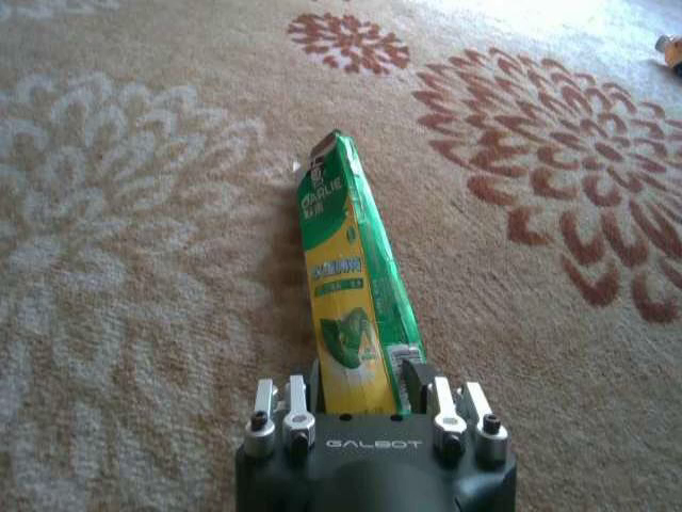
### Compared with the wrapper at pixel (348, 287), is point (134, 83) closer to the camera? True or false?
False

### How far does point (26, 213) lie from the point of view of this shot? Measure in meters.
0.256 meters

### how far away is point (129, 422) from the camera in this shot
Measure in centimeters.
18.4 centimeters

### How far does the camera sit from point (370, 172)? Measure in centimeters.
36.2 centimeters

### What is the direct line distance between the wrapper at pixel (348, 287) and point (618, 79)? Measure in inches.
31.0 inches

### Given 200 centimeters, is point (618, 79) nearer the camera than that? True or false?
True

